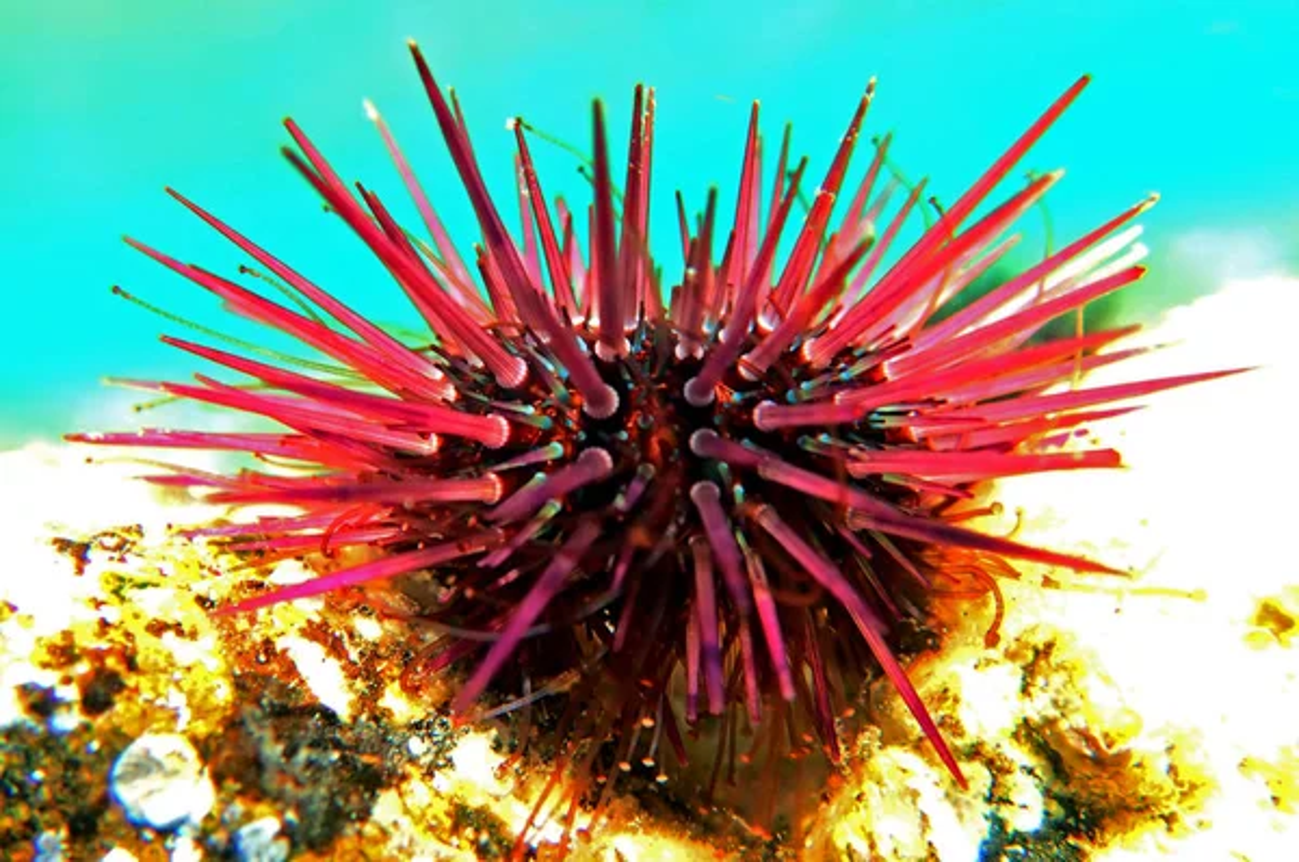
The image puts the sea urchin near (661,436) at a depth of 8.5 centimeters.
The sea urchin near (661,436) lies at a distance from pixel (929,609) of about 3.2 centimeters.
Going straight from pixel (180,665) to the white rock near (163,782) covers 0.9 centimeters.
